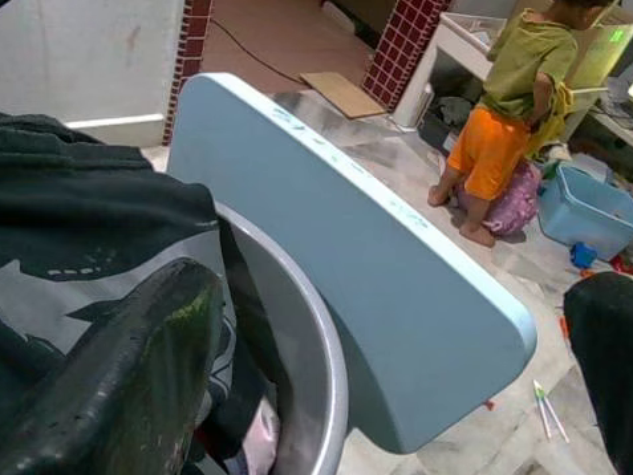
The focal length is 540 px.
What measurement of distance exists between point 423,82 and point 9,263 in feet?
5.119

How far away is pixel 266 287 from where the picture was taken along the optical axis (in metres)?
0.399

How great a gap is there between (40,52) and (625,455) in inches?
45.16

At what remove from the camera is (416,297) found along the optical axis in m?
0.389

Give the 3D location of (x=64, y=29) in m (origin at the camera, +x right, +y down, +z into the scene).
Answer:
(-0.455, -0.375, 1.020)

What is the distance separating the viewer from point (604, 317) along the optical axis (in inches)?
3.28

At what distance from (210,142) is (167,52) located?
0.773m

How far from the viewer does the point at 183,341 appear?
8.4cm

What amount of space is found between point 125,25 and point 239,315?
867 mm

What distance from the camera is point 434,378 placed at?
1.286 ft

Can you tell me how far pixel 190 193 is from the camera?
38.9 centimetres

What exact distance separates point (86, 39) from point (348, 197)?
85.5cm

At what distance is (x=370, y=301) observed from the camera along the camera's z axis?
16.34 inches

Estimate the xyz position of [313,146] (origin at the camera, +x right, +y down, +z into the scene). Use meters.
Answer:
(-0.002, -0.071, 0.427)

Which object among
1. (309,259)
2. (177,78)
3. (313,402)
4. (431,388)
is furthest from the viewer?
(177,78)

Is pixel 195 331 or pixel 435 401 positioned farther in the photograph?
pixel 435 401

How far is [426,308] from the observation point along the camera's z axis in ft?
1.264

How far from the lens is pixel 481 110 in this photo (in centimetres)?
132.6

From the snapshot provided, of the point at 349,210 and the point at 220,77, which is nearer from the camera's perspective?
the point at 349,210

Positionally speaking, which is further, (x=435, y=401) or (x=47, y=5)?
(x=47, y=5)

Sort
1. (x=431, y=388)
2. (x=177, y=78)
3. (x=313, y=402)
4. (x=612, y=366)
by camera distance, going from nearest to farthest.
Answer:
(x=612, y=366) < (x=313, y=402) < (x=431, y=388) < (x=177, y=78)

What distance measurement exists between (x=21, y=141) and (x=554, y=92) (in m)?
1.167

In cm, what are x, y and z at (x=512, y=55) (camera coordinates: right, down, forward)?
(46.5, -43.1, 125.9)
